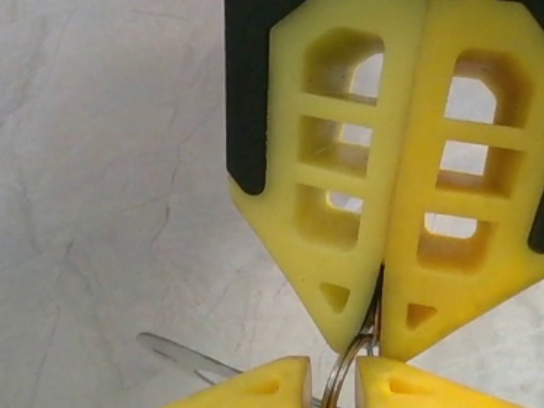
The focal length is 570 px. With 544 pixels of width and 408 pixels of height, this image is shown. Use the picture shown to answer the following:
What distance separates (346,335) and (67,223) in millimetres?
265

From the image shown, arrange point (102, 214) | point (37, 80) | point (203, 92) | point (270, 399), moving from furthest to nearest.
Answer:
point (37, 80)
point (203, 92)
point (102, 214)
point (270, 399)

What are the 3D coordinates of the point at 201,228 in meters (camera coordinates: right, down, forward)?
(-0.037, 0.013, 0.316)

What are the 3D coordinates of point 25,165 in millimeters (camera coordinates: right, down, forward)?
(-146, -24, 356)

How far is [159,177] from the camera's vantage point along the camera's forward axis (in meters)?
0.338

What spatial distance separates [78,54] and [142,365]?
22.8cm

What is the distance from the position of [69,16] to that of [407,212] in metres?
0.408

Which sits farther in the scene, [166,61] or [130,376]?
[166,61]

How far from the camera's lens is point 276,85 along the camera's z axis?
7.7 centimetres

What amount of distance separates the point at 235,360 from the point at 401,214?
21.1 cm

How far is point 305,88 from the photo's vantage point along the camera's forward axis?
0.253ft

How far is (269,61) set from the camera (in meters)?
0.076

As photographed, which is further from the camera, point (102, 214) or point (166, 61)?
point (166, 61)

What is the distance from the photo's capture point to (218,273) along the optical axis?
11.85 inches

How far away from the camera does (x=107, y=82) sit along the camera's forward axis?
0.385m

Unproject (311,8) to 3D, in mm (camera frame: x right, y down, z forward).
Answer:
(5, -25, 71)

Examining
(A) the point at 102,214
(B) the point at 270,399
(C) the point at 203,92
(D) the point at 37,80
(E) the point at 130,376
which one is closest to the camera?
(B) the point at 270,399

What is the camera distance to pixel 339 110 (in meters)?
0.076

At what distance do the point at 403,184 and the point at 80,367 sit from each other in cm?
24.6

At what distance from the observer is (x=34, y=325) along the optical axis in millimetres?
300

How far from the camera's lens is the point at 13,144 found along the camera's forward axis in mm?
366

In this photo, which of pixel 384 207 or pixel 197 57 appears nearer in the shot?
pixel 384 207

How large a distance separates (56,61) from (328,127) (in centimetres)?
36.3
